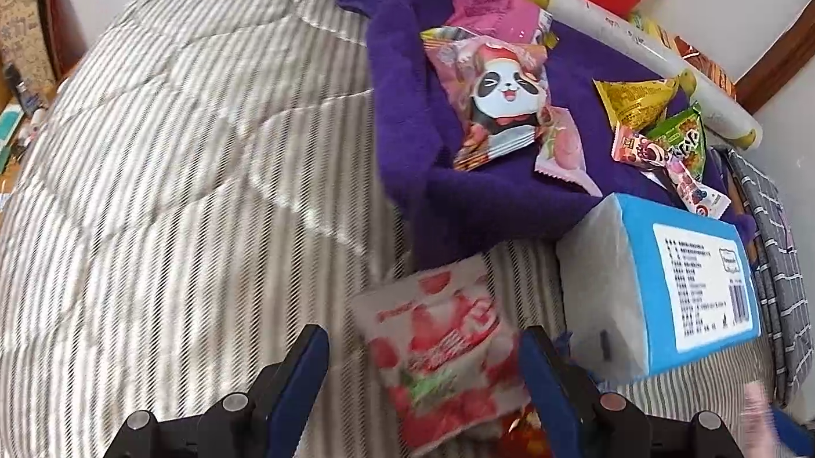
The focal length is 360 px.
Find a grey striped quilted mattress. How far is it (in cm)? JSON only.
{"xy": [199, 207], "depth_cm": 14.6}
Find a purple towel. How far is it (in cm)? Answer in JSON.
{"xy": [460, 215], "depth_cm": 14.9}
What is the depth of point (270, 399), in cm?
7.5
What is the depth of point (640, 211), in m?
0.15
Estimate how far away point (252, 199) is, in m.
0.16
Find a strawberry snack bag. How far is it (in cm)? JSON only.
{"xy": [441, 343], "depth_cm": 13.9}
